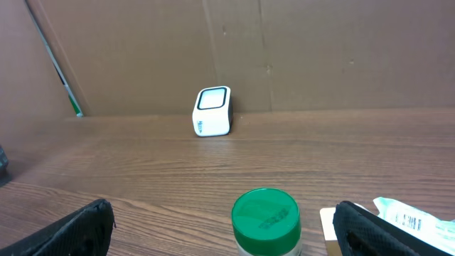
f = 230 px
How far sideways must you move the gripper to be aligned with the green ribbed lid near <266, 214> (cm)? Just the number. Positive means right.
4
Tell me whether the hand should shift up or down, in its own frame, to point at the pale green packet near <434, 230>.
down
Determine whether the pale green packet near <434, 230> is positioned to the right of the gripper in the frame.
Yes.
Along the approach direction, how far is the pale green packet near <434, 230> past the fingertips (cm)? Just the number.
8
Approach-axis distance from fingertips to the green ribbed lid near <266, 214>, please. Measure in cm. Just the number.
9
